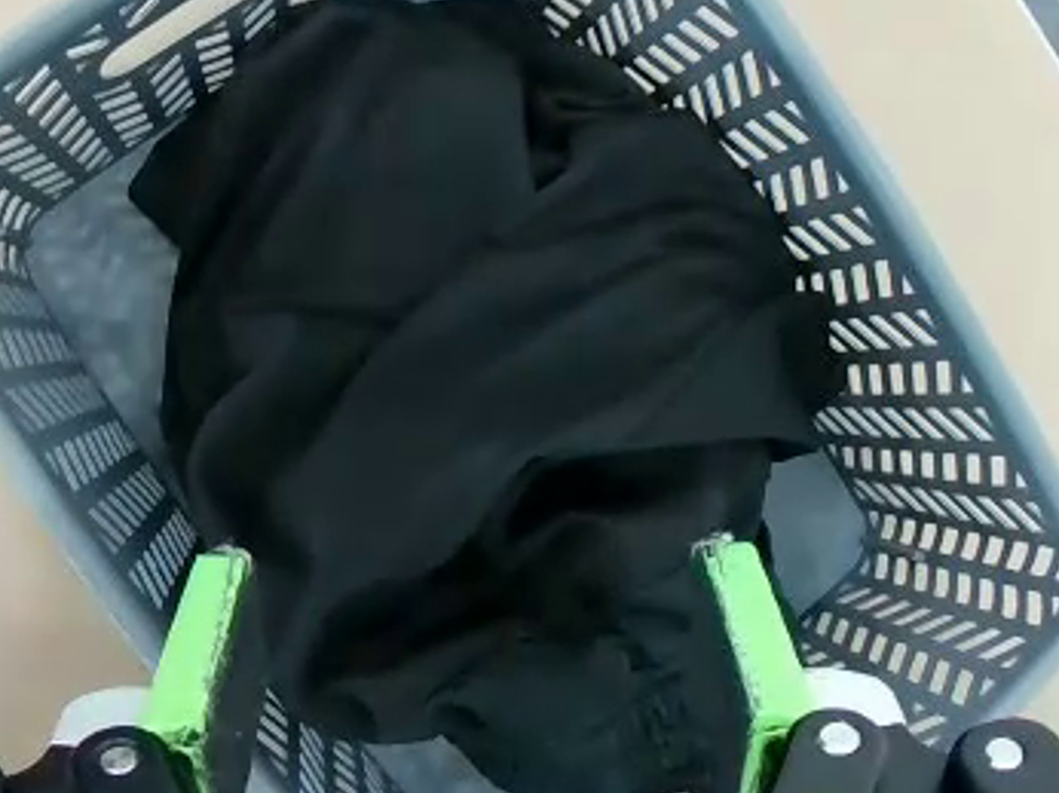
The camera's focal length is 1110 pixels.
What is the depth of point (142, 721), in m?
0.111
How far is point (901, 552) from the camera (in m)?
0.376
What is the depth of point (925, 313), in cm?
28.9
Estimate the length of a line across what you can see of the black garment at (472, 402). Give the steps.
Physical size ≈ 20.1 cm
Edge pixels: (168, 440), (831, 358)
Size in the image = √((831 - 168)² + (440 - 358)²) = 668 px
